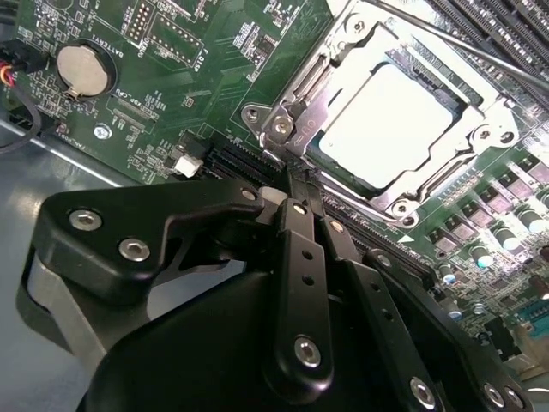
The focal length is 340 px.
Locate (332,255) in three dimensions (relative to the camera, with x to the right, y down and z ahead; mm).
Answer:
(19, 16, 108)

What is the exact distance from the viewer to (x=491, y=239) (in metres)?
0.174

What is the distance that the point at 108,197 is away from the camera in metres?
0.080

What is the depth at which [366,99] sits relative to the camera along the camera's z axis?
0.132 m

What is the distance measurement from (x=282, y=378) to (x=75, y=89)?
0.139 metres

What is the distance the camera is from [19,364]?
0.244m

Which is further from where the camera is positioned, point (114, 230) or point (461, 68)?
point (461, 68)

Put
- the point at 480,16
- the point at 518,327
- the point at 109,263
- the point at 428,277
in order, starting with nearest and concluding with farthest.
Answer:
the point at 109,263 → the point at 480,16 → the point at 428,277 → the point at 518,327

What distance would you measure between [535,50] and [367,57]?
0.204 feet

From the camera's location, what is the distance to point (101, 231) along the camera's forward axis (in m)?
0.070

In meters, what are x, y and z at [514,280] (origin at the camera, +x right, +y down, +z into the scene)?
(0.136, 0.043, 0.190)

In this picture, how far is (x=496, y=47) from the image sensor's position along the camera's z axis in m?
0.124

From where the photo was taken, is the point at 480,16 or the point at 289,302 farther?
the point at 480,16

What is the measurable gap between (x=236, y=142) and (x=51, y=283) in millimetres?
100

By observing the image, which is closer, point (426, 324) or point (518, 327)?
point (426, 324)

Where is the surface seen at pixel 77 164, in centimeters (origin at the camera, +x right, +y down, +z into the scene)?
(-9.1, -1.9, 15.7)

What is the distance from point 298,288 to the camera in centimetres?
7.8

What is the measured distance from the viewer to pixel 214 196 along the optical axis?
0.102m

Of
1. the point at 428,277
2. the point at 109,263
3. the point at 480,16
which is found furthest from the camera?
the point at 428,277

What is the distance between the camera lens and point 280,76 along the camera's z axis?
137mm

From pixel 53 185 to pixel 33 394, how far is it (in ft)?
0.572

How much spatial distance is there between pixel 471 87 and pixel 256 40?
3.40 inches

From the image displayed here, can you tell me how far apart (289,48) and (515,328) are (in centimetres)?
21.2
